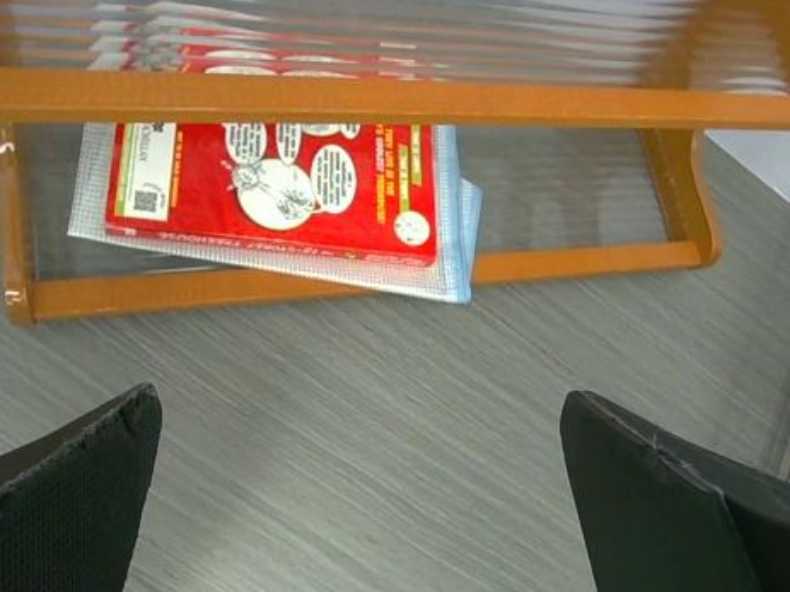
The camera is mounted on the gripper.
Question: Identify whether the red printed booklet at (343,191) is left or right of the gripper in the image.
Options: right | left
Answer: left

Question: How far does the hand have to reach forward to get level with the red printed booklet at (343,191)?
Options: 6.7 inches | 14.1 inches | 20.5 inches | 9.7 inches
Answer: 9.7 inches

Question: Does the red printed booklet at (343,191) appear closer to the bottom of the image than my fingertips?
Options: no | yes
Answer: no

